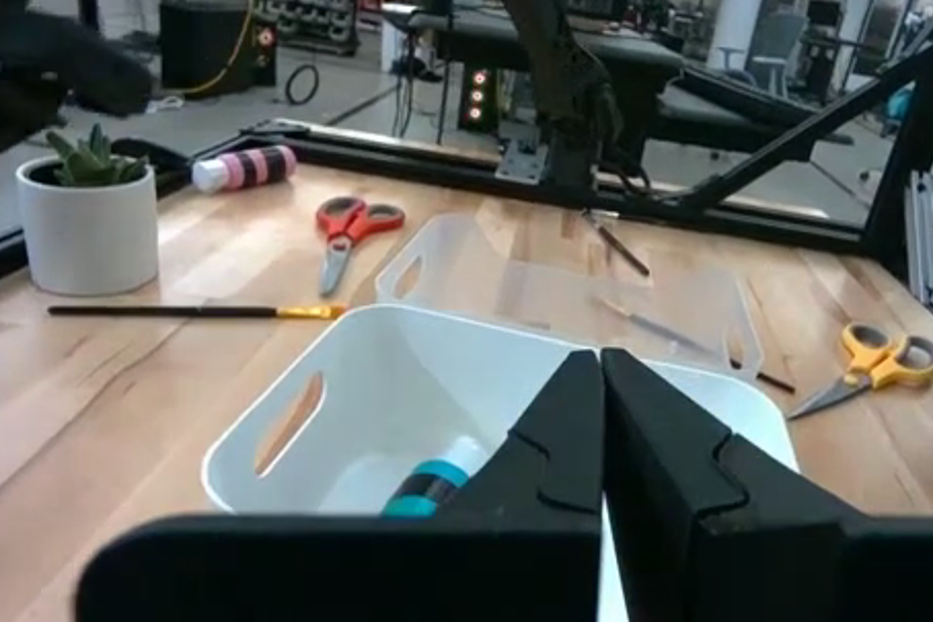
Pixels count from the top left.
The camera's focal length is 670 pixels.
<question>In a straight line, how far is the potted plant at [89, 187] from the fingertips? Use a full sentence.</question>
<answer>From the fingertips, the distance to the potted plant at [89, 187] comes to 0.419 metres.</answer>
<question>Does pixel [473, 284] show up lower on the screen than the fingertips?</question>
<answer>No.</answer>
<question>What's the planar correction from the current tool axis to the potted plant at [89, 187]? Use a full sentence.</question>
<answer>In the tool frame, pointing the fingers straight at the potted plant at [89, 187] calls for a shift of 0.290 metres to the left and 0.042 metres down.</answer>
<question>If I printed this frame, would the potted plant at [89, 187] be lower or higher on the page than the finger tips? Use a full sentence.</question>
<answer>In the frame, the potted plant at [89, 187] appears higher than the finger tips.</answer>
